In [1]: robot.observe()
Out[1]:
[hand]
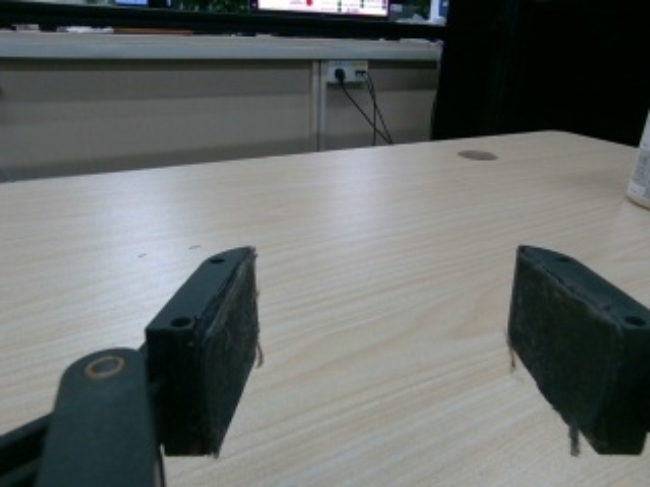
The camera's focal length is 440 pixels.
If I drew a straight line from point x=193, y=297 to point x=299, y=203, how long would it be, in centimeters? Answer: 29.7 centimetres.
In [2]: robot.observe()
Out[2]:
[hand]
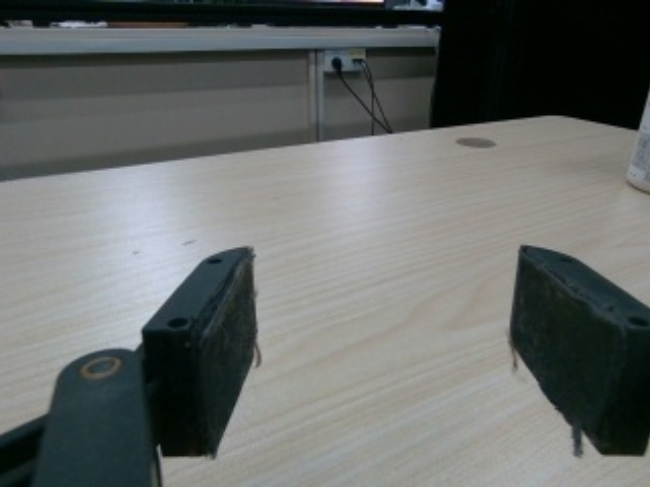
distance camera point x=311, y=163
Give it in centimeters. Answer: 45.7 centimetres.
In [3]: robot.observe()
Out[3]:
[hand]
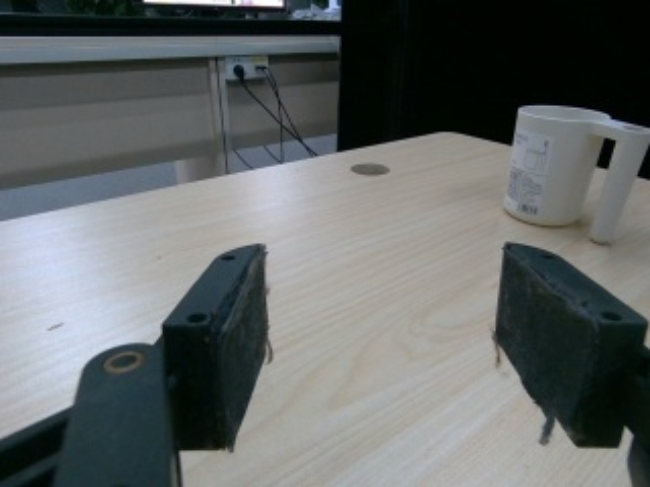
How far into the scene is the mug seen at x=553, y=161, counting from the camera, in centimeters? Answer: 36.0 centimetres.
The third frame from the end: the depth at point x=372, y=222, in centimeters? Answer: 33.8 centimetres.
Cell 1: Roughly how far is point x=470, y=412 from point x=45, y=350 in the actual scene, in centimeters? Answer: 18.4 centimetres.
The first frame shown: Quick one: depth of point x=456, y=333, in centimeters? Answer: 21.4 centimetres.
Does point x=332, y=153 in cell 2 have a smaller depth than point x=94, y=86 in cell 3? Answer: Yes.
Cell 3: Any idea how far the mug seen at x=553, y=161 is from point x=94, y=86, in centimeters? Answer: 141.8 centimetres.
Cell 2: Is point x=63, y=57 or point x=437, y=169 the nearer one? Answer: Point x=437, y=169.
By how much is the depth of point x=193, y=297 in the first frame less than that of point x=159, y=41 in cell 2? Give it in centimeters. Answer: 128.1 centimetres.
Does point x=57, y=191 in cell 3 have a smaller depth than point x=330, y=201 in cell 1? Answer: No.
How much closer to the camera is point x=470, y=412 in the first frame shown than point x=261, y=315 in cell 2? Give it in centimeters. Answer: 5.3 centimetres.
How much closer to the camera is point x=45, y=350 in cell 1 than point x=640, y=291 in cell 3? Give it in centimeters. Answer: 10.0 centimetres.
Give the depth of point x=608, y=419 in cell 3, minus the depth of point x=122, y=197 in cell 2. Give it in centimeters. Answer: -29.9 centimetres.
